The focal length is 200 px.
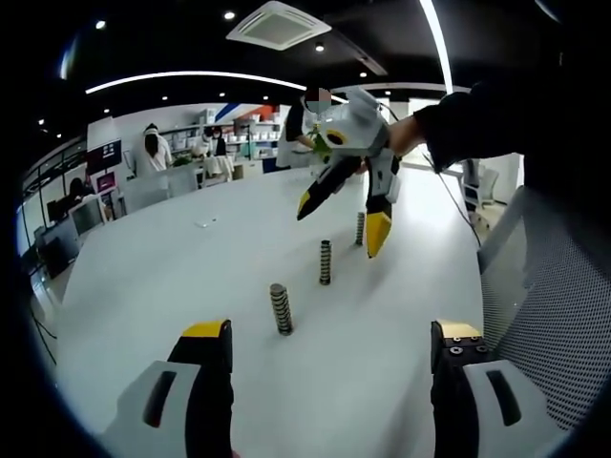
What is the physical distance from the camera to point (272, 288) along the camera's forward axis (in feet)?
0.533

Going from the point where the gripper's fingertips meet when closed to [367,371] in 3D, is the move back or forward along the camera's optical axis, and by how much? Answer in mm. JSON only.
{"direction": "forward", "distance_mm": 25}

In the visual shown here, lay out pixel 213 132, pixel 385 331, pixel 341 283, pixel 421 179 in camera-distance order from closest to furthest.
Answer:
1. pixel 385 331
2. pixel 341 283
3. pixel 421 179
4. pixel 213 132

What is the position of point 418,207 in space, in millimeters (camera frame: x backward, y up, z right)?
(-585, 87, 306)

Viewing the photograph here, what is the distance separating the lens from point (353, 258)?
0.317 m

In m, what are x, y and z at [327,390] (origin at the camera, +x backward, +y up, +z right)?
(-0.125, -0.124, 0.004)

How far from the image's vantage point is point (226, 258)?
0.313 meters

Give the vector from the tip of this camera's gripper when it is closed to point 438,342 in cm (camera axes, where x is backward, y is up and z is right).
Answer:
(3.6, 0.4, 5.5)

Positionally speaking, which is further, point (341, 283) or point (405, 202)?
point (405, 202)

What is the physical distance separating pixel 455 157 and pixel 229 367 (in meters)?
0.336

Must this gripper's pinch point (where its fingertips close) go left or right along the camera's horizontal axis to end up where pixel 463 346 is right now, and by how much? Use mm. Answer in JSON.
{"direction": "right", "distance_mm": 62}

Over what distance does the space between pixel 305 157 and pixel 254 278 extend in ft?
4.413

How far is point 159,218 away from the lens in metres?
0.524

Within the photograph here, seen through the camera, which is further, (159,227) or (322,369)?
(159,227)

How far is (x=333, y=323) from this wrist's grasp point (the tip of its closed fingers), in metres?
0.087

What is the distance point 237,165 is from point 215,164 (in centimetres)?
43.6

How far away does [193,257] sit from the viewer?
311 millimetres

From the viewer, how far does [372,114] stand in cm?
20.3

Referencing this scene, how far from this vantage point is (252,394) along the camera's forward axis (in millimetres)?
116

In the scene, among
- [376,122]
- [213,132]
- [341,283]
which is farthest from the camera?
[213,132]

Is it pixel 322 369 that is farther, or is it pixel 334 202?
pixel 334 202

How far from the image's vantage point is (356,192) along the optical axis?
755 mm

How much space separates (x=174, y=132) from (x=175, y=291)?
3976mm

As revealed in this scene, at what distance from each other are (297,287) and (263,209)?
368mm

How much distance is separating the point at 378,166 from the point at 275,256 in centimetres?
20.9

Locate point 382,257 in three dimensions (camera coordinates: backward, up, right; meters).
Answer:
(-0.319, -0.036, 0.098)

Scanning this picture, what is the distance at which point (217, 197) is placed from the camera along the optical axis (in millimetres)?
738
